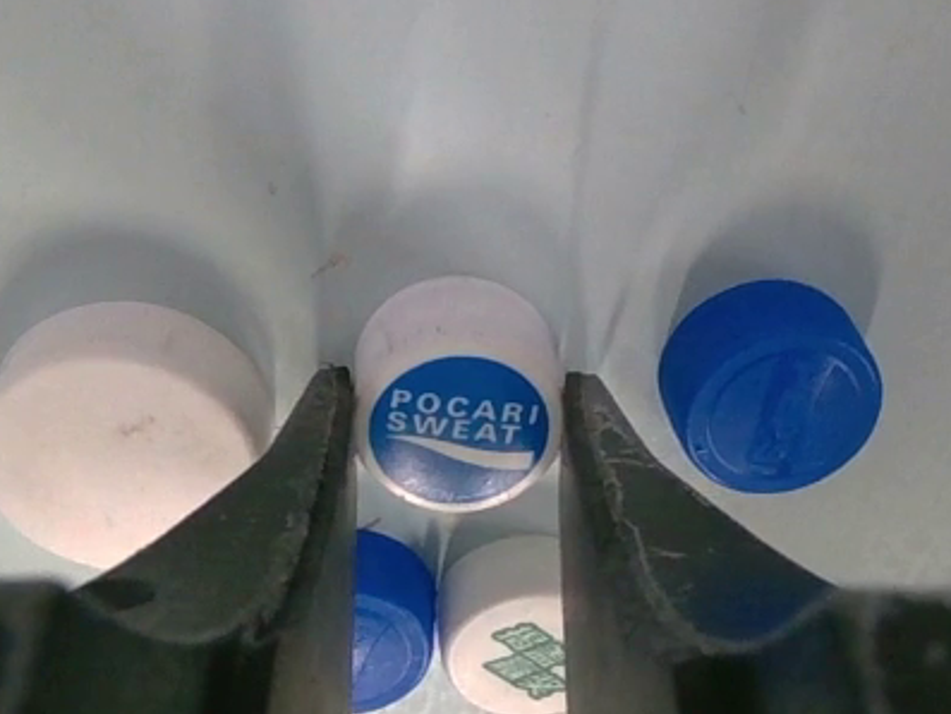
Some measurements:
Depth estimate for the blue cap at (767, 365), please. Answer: ~14 centimeters.
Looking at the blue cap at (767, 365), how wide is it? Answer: ~3 centimeters.
